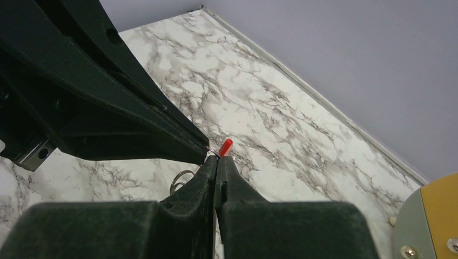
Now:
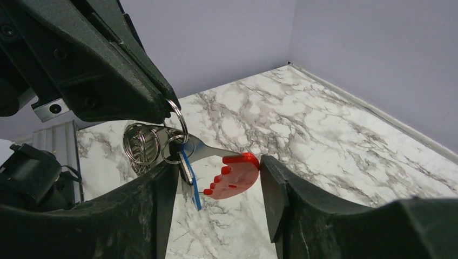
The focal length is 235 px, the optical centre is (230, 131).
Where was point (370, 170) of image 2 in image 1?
[274, 128]
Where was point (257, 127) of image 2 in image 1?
[169, 86]
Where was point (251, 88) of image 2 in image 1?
[160, 37]
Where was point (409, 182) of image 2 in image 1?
[303, 136]
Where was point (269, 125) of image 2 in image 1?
[181, 83]
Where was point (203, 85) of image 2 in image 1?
hidden
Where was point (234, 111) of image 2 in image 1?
hidden
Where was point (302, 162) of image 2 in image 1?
[215, 124]
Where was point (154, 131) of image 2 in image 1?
moved
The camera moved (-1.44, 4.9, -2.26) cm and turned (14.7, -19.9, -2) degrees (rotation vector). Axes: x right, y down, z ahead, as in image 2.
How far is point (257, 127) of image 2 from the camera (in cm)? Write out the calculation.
Match in image 1: (169, 86)
Lens distortion: small
With the camera's turn undone = (169, 86) rotated by (-14.7, 19.9, 2) degrees = (253, 147)
Parallax in y = 147 − 127 = 20 px
Pixels from centre = 147 − 131 = 16 px
Depth = (focal length × move down − pixels from centre × move ahead) ÷ parallax = (235 × 4.9 − 16 × (-2.26)) ÷ 20 = (1151.5 − (-36.16)) ÷ 20 = 1187.66 ÷ 20 = 59.4 cm
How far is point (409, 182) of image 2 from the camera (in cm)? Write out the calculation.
Match in image 1: (303, 136)
Lens distortion: small
With the camera's turn undone = (303, 136) rotated by (-14.7, 19.9, 2) degrees = (414, 211)
Parallax in y = 211 − 182 = 29 px
Pixels from centre = 211 − 131 = 80 px
Depth = (focal length × move down − pixels from centre × move ahead) ÷ parallax = (235 × 4.9 − 80 × (-2.26)) ÷ 29 = (1151.5 − (-180.8)) ÷ 29 = 1332.3 ÷ 29 = 45.9 cm
